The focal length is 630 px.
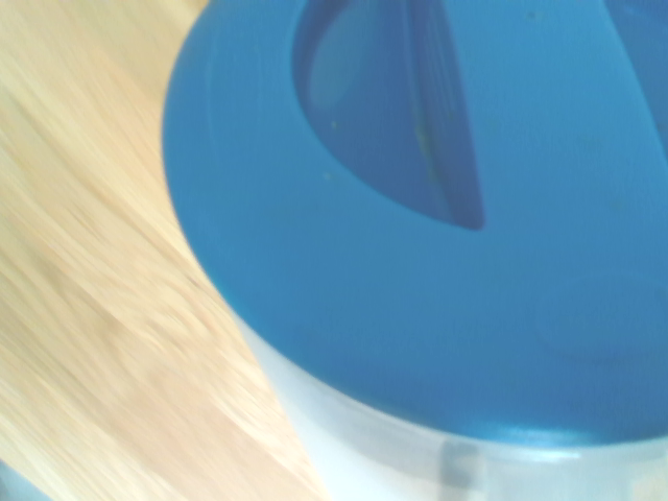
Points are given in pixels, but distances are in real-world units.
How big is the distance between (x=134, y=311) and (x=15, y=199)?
0.082m

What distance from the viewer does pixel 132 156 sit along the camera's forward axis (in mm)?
326

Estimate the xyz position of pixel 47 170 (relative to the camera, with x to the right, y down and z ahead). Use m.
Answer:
(-0.144, -0.037, 0.320)

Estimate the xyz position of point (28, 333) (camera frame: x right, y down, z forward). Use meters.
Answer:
(-0.161, 0.047, 0.335)

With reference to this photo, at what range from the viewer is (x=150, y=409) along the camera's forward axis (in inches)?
14.11

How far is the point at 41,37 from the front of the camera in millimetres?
308

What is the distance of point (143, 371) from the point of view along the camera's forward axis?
13.93 inches

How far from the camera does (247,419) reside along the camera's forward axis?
368mm

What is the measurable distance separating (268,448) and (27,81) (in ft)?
0.774

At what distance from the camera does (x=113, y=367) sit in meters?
0.348

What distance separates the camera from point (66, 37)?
30.9 cm

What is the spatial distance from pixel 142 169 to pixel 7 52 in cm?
8.1

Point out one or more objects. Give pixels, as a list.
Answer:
- blue lid (439, 210)

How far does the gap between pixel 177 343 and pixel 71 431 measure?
0.073 metres

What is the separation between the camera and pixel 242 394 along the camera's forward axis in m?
0.364
